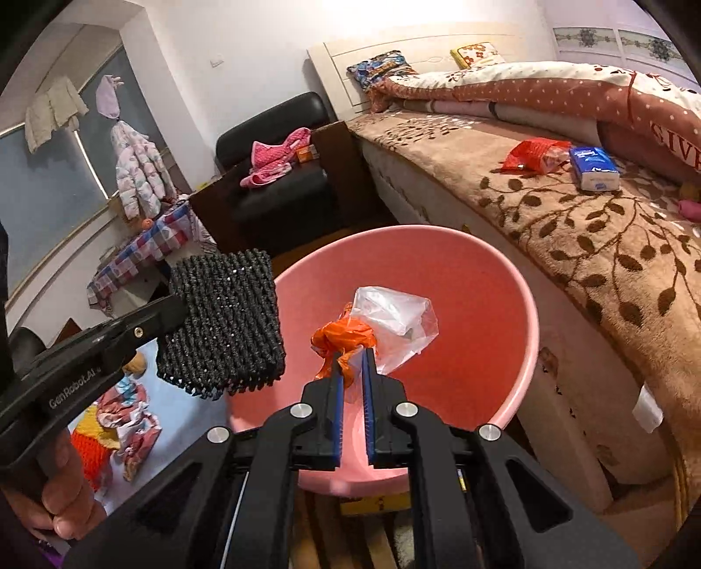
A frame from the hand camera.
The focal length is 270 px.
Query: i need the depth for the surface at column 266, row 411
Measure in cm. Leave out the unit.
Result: 18.2
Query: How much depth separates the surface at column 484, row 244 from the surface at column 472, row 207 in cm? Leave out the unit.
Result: 16.0
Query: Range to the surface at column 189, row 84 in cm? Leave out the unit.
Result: 127.7
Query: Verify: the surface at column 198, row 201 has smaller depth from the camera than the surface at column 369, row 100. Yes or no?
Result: Yes.
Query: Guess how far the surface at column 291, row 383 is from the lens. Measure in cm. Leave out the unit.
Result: 24.5
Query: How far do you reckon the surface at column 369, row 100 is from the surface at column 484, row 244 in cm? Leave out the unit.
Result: 176.9
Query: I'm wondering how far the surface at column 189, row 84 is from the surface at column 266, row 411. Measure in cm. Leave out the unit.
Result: 224.5
